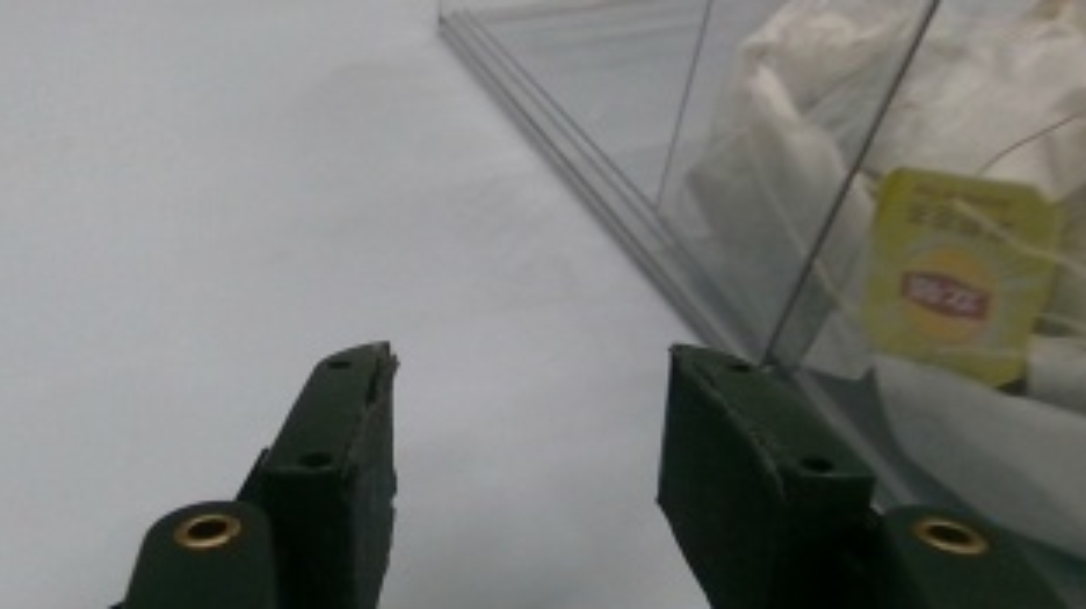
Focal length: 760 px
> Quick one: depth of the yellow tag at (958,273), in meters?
Estimated at 0.117 m.
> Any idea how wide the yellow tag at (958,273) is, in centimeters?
Somewhere near 2.7 cm.
